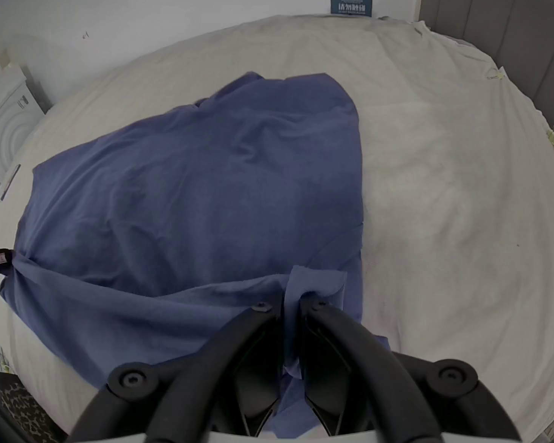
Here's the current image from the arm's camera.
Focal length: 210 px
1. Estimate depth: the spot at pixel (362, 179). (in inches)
7.1 in
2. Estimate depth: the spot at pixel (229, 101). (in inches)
8.6 in
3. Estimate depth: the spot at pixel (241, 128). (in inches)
8.2 in
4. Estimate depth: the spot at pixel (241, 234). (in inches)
6.8 in
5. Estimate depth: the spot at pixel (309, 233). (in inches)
6.4 in
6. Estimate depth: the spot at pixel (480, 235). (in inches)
5.4 in
